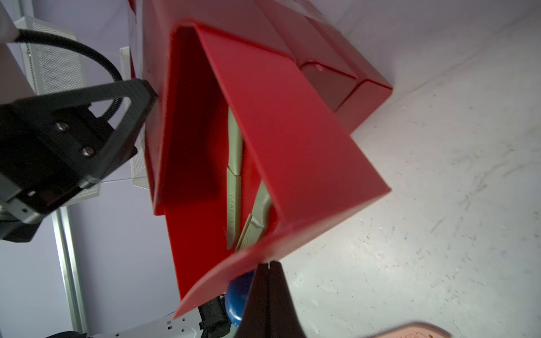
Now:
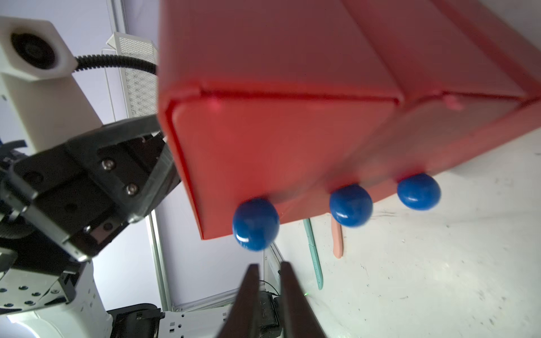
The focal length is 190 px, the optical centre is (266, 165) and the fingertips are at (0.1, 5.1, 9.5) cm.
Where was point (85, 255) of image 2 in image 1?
[36, 212]
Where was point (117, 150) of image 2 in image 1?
[71, 116]
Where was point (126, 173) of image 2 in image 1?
[81, 137]
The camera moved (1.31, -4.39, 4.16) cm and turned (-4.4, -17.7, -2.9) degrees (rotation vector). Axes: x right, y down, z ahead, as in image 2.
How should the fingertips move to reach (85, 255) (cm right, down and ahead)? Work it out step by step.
In image 1: (36, 212)
Lens distortion: small
With the camera's turn undone = (36, 212) rotated by (4.4, 17.7, 2.9) degrees = (144, 180)
Shift in y = 180 - 255 = -75 px
Pixels from centre = 180 - 165 = 15 px
Depth = (focal length * move down - pixels from centre * move ahead) / shift = (190 * (-4.39) - 15 * 4.16) / (-75) = (-834.1 - 62.4) / (-75) = -896.5 / (-75) = 12.0 cm
Right of the camera: about -11.5 cm
Down from the camera: about 5.3 cm
Offset = (right, down, depth) - fingertips = (-11.5, 5.3, 12.0) - (0.1, 5.1, 9.5) = (-11.6, 0.2, 2.5) cm
If I closed now, would that point be between the fingertips? no
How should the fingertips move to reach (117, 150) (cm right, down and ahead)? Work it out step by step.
In image 1: (71, 116)
Lens distortion: small
With the camera's turn undone = (71, 116) rotated by (4.4, 17.7, 2.9) degrees = (165, 106)
Shift in x = 165 - 117 = 48 px
Pixels from centre = 165 - 266 = -101 px
Depth = (focal length * move right - pixels from centre * move ahead) / shift = (190 * 1.31 - (-101) * 4.16) / 48 = (248.9 - (-420.16)) / 48 = 669.06 / 48 = 13.9 cm
Right of the camera = (x - centre x) * depth / focal length = (117 - 266) * 13.9 / 190 = -10.9 cm
Down from the camera = (y - centre y) * depth / focal length = (150 - 165) * 13.9 / 190 = -1.1 cm
Offset = (right, down, depth) - fingertips = (-10.9, -1.1, 13.9) - (0.1, 5.1, 9.5) = (-11.0, -6.2, 4.4) cm
If I closed now, would that point be between the fingertips? no
